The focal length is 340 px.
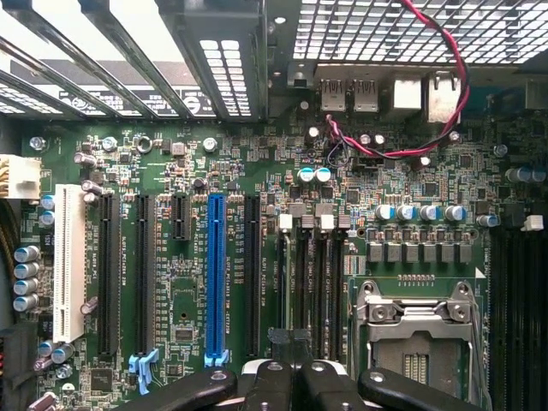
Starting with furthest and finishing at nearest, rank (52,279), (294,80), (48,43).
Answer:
(52,279)
(294,80)
(48,43)

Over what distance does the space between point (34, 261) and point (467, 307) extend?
252mm

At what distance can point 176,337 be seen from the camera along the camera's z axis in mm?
195

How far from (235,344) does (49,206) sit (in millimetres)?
131

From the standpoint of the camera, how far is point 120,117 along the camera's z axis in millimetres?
192

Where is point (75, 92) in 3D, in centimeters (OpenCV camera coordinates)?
(-9.0, -5.3, 15.2)

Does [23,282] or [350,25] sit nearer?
[350,25]

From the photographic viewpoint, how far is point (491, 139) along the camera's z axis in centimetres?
19.9

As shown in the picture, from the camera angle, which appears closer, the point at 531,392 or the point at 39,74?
the point at 39,74

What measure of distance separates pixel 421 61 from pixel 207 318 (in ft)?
0.57

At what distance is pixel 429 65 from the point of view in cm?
16.3

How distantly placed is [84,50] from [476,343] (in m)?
0.24

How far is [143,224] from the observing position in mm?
190

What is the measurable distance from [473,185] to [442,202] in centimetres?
2.1

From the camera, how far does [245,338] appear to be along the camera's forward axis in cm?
19.5

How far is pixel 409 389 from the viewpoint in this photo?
0.09 meters

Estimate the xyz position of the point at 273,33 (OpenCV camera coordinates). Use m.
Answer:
(0.000, -0.070, 0.134)

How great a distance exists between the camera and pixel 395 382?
0.09m

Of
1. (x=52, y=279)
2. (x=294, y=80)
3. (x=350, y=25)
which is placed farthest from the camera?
(x=52, y=279)

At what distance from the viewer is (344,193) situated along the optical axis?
19.8cm

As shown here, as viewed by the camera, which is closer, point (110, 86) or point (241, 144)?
point (110, 86)

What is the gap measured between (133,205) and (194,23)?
0.13 m

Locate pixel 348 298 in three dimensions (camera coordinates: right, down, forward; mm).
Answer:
(44, 52, 197)
